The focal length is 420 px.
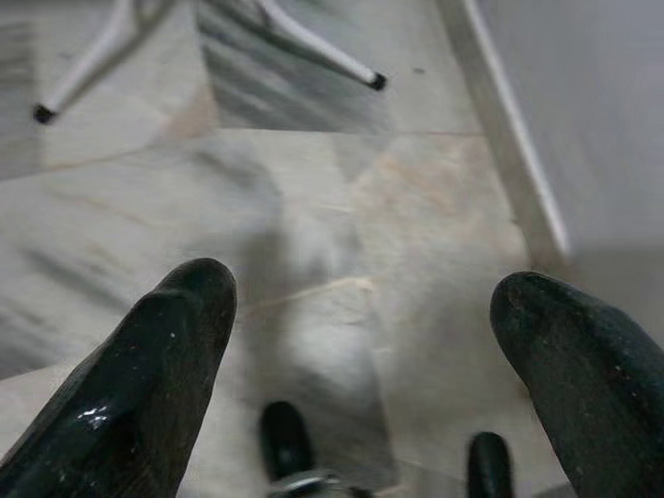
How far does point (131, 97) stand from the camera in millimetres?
777

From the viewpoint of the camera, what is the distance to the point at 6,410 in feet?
1.968

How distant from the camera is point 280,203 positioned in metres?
0.741

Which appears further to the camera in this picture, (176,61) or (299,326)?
(176,61)

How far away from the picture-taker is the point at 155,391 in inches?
2.38

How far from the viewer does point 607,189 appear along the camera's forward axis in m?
0.594

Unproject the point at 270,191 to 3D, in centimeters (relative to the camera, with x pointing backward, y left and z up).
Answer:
(-74.6, 11.8, 10.2)

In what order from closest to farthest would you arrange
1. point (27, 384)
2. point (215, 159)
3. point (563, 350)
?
point (563, 350)
point (27, 384)
point (215, 159)

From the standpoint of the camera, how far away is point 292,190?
0.751 m

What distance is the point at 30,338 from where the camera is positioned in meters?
0.630

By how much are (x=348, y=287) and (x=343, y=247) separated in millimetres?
71

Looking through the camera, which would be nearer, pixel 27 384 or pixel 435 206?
pixel 27 384

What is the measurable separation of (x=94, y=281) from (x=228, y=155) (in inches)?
12.02

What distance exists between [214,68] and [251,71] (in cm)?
7.1

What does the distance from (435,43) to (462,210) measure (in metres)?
0.361

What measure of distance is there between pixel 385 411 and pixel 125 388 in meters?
0.667

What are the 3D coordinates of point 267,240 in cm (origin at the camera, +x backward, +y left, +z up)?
(-71.8, 11.9, 1.5)

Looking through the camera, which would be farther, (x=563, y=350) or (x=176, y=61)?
(x=176, y=61)

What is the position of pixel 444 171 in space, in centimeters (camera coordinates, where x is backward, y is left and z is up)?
(-80.0, -20.4, 14.7)

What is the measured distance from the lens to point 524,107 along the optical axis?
2.389 feet

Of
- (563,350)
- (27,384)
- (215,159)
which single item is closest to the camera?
(563,350)

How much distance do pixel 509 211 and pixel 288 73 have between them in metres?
0.499

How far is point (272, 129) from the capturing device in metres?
0.781
